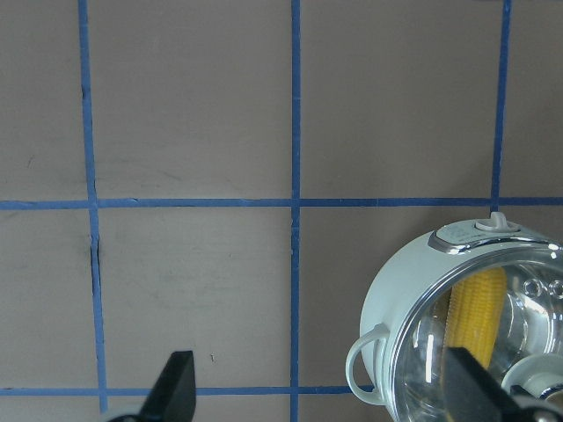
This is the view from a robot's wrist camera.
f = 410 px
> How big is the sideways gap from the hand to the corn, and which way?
Roughly 7.2 inches to the right for the corn.
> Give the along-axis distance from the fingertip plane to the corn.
The corn: 9.5 inches.
